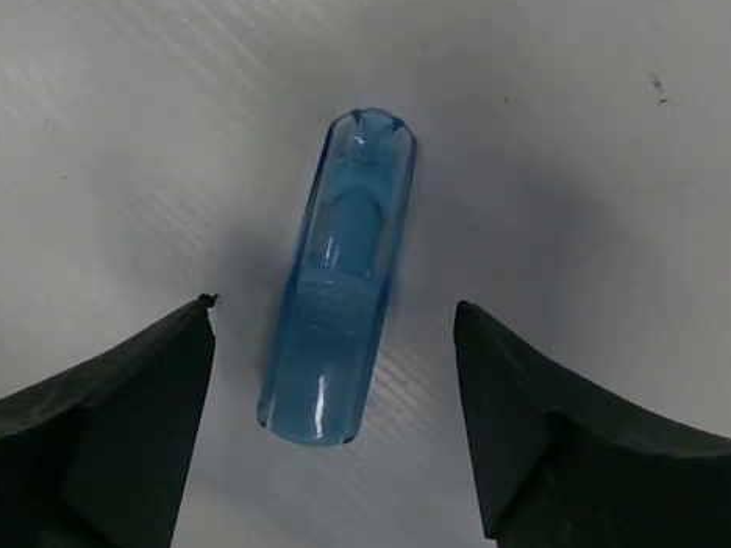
The surface at (x=205, y=411) is how far from the surface at (x=224, y=331), in mm? No need to be exact. Say it as you would aloud.

twenty-five millimetres

Next, the distance between the surface at (x=3, y=414) and the surface at (x=605, y=60). Measure in mm. No need to be exact. Say it as you would aloud.

one hundred thirty millimetres

Tell me how far into the scene the surface at (x=605, y=60) sits, measured from the camera. Measure in mm. No need to be exact. Say it as you would aloud.

one hundred thirty-two millimetres

The surface at (x=3, y=414) is how far from the camera, in mm? No need to be exact. Say it as you would aloud.

eighty-one millimetres

Can you tell how far the surface at (x=224, y=331) is from the camera, in mm? No need to be exact. Say it as you would aloud.

one hundred fifty-nine millimetres

How far is the surface at (x=205, y=411) from me, looking through this camera, in mm? No need to be exact. Say it as you would aloud.

one hundred sixty-eight millimetres

